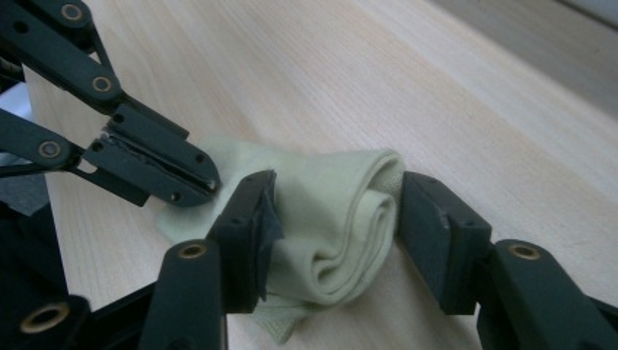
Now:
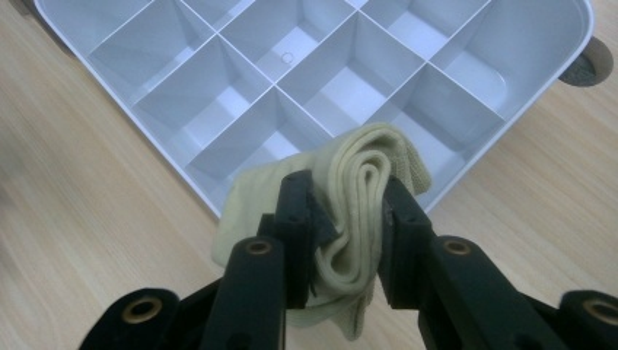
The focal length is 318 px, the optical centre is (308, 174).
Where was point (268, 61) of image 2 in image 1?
out of view
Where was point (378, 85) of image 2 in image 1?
out of view
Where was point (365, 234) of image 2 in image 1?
moved
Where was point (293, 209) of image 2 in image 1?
on the gripper
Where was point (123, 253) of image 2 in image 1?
[321, 95]
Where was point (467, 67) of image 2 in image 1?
out of view
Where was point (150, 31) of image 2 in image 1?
out of view
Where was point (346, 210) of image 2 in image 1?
moved
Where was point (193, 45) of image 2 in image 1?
out of view
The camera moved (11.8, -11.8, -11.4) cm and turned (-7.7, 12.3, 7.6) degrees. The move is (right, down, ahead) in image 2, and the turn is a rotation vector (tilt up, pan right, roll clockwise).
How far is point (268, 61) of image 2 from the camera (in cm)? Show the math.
Match in image 1: out of view, so can't triangulate
Estimated depth: about 27.9 cm
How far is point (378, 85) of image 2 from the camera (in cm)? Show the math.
Match in image 1: out of view, so can't triangulate
Estimated depth: about 26.3 cm
